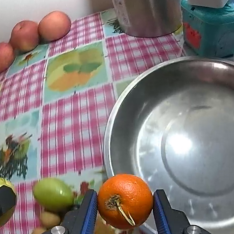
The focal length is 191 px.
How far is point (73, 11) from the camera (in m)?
0.37
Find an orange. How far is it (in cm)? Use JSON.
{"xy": [124, 200], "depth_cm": 10.8}
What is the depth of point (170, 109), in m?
0.24
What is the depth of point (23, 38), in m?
0.34
